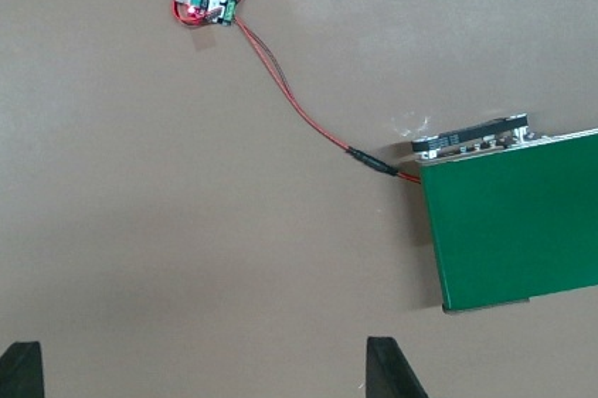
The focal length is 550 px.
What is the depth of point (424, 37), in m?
0.587
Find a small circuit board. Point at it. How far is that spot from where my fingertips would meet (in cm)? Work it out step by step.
Where the fingertips would meet: pixel (208, 352), depth ≈ 16.4 cm
Small circuit board: pixel (211, 3), depth ≈ 58.8 cm
Forward = object depth − fingertip depth = 58.8 − 16.4 = 42.4 cm
Right of the fingertips ≈ -2.3 cm
Down from the fingertips ≈ -21.4 cm
Straight-line distance = √(forward² + right² + down²) = √(42.4² + (-2.3)² + (-21.4)²) = 47.6 cm
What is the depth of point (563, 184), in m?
0.525
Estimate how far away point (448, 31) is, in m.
0.585
